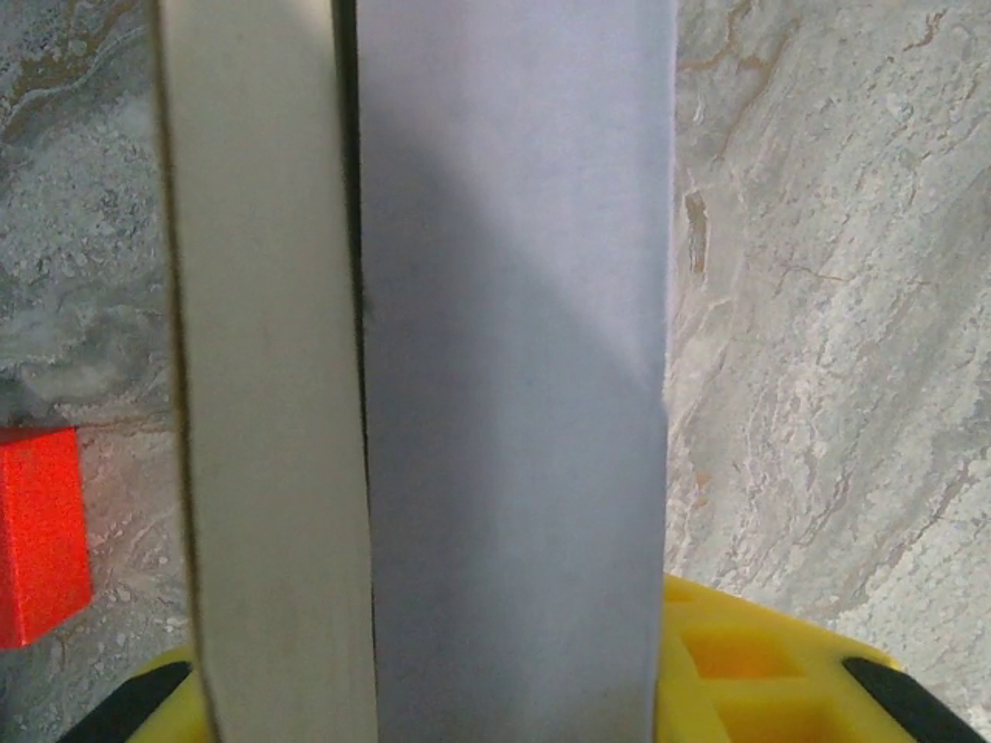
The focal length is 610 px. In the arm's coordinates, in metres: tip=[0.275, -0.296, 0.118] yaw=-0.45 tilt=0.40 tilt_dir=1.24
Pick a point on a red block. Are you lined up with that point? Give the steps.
Red block: at (47, 587)
Going straight down, the gripper lands at: (511, 601)
Offset right in the picture ≈ -0.144 m
Offset up in the picture ≈ -0.034 m (measured parallel to the ground, though from here the point appears above the landing spot)
Picture right, in the arm's axes = (cos(yaw), sin(yaw)) = (cos(-0.45), sin(-0.45)) = (0.900, -0.435)
Picture up, in the arm's axes = (-sin(yaw), cos(yaw)) = (0.435, 0.900)
Move = offset right * picture right + offset up * picture up = -0.144 * (0.900, -0.435) + (-0.034) * (0.435, 0.900) = (-0.144, 0.032) m
Target = tip + move = (0.275, -0.296) + (-0.144, 0.032) = (0.131, -0.264) m
Distance to move = sqrt((-0.144)^2 + 0.032^2) = 0.148 m
Lined up (within 0.02 m)? 0.148 >= 0.02, so no
